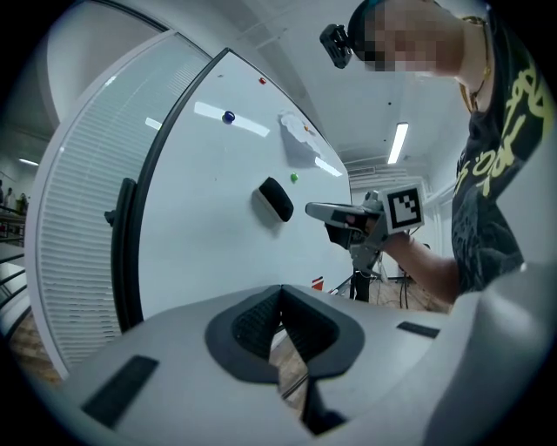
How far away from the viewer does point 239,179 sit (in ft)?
0.88

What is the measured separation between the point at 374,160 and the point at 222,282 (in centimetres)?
435.4

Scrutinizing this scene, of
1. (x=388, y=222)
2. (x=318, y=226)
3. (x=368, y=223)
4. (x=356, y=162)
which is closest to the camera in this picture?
(x=388, y=222)

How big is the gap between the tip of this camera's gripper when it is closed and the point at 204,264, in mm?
160

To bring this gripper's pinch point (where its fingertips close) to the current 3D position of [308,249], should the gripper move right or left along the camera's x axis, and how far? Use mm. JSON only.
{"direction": "right", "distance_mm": 95}

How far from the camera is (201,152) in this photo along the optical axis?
0.693ft

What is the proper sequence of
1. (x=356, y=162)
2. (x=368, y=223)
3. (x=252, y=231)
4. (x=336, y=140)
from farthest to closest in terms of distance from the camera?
(x=356, y=162), (x=336, y=140), (x=252, y=231), (x=368, y=223)

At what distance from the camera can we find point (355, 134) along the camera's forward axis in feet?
7.87

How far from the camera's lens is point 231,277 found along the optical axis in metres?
0.23

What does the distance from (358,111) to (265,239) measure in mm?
3088

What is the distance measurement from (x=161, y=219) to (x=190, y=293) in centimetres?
12.4

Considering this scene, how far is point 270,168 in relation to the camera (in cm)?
34.4

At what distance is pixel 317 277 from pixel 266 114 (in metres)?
0.60

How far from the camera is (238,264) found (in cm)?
24.7

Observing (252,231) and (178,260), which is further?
(252,231)

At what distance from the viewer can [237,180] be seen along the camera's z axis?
0.868ft

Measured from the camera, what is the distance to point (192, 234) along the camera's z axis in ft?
0.63

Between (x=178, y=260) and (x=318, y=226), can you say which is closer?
(x=178, y=260)

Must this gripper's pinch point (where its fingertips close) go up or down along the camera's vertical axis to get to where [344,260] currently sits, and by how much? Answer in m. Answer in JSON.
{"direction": "down", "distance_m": 0.174}

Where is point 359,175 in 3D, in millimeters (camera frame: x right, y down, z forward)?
(2403, -1395, 3439)

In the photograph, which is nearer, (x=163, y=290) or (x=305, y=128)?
(x=163, y=290)

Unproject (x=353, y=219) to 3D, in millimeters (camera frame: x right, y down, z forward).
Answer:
(110, -5, 176)

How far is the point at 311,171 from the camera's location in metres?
0.52

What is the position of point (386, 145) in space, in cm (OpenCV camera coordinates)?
(267.7, -190.8, 241.4)

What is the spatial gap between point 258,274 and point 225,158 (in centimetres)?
25.8

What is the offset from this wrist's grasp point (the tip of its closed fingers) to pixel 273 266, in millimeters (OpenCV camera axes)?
(-19, 54, 203)

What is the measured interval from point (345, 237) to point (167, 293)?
0.973 feet
